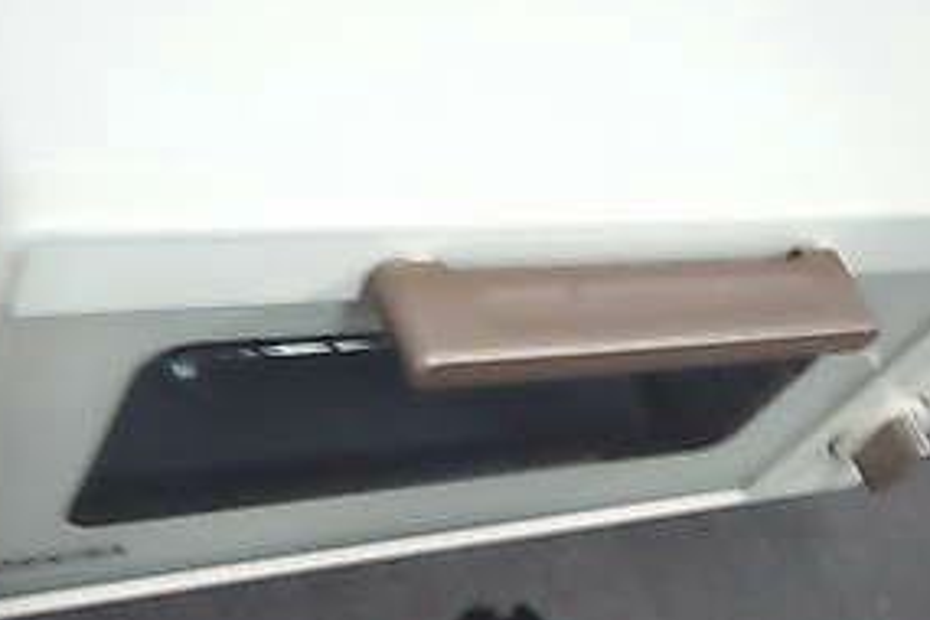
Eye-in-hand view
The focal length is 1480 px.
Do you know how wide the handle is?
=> 2.6 cm.
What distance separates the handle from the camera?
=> 31.2 cm.
